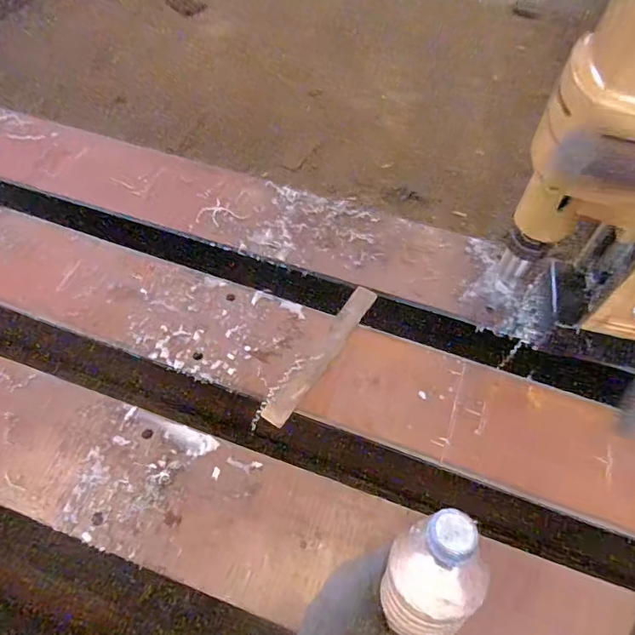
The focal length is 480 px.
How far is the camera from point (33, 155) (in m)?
0.823

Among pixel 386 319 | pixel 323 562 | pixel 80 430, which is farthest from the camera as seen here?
pixel 386 319

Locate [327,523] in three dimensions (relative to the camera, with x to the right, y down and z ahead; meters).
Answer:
(0.011, 0.223, 0.525)

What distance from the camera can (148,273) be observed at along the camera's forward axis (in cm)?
69.4

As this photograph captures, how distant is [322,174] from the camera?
2.829 feet

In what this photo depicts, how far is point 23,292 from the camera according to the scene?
674 millimetres

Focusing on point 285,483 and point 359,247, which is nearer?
point 285,483

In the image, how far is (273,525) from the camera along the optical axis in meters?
0.524

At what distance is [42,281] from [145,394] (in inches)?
10.07

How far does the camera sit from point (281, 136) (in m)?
0.814

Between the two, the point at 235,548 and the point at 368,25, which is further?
the point at 368,25

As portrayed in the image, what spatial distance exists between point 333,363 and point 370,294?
0.381 feet

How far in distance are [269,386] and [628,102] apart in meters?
0.451

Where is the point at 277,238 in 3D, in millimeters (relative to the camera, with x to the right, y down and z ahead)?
(-59, -118, 727)

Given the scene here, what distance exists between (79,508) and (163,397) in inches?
5.82

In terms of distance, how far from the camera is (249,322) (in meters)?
0.651

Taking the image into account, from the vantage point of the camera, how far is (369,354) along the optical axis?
650 mm

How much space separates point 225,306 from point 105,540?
1.019 ft

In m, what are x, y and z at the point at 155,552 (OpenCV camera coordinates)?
(-0.168, 0.243, 0.502)

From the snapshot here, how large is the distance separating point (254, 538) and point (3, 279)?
502 millimetres

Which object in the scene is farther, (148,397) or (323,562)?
(148,397)

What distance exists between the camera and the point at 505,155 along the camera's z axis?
2.352 ft

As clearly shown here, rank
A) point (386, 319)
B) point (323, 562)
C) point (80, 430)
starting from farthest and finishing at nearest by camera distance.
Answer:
point (386, 319)
point (80, 430)
point (323, 562)
